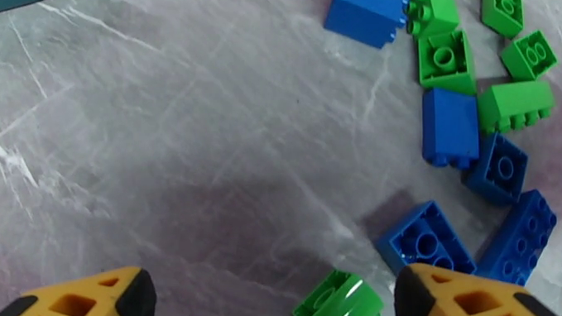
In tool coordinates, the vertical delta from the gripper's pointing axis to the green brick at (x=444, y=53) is 1 inch up.
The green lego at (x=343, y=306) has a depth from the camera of 5 inches.
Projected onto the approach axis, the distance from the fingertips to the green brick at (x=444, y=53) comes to 5 inches.
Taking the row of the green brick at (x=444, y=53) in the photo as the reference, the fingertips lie below it.
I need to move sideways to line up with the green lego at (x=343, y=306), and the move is 1 inch to the right.
